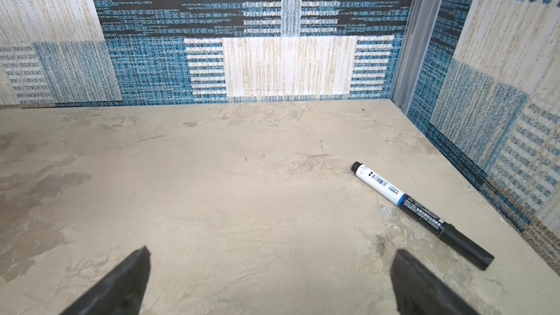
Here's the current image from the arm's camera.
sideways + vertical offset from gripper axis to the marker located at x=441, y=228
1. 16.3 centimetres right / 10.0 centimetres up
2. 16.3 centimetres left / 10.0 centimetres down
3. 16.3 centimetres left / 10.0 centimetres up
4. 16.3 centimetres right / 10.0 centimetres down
4
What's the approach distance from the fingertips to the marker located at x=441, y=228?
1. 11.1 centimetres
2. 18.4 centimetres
1
